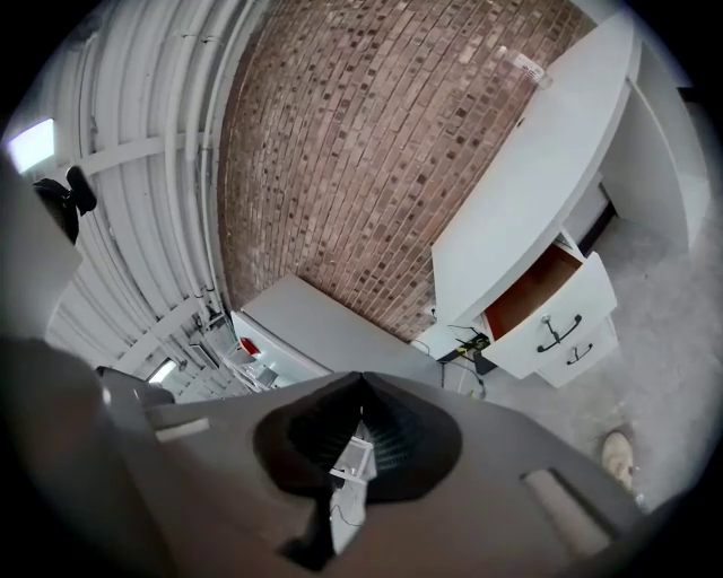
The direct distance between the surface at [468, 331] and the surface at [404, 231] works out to 806 mm.
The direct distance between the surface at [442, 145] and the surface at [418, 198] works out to 283 mm.
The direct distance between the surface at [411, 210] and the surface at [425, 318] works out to 756 mm.
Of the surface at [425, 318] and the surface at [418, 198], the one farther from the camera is the surface at [425, 318].
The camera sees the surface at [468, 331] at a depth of 1059 mm.
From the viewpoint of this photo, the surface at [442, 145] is 609 mm away.
